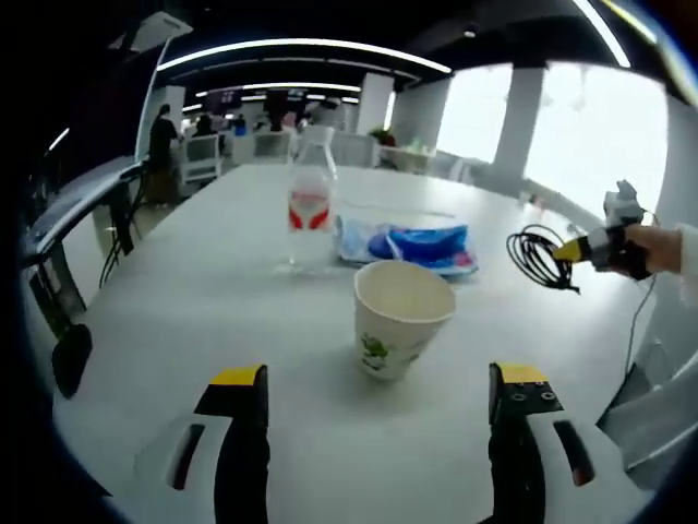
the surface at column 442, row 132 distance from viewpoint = 3.8 meters
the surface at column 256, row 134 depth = 1.9 meters
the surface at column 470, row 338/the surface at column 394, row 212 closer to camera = The surface at column 470, row 338
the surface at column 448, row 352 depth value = 0.2 meters
